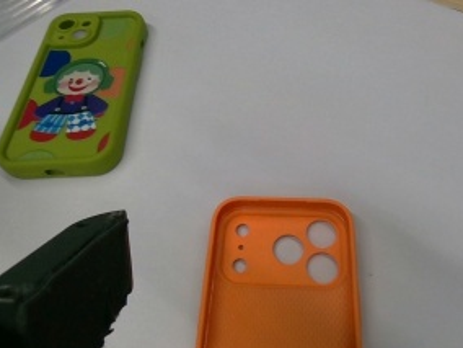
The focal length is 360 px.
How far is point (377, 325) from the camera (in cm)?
17.0
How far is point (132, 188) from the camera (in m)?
0.214
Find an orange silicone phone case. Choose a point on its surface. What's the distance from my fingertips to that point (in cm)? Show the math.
Where the fingertips would meet: pixel (295, 223), depth ≈ 11.2 cm
Orange silicone phone case: pixel (277, 343), depth ≈ 16.7 cm
Ahead = object depth - fingertip depth = 16.7 - 11.2 = 5.5 cm
Right of the fingertips ≈ -0.4 cm
Down from the fingertips ≈ 6.1 cm
Total distance = √(ahead² + right² + down²) = √(5.5² + (-0.4)² + 6.1²) = 8.2 cm
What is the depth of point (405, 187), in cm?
20.6
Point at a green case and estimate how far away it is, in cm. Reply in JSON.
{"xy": [67, 126], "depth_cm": 22.6}
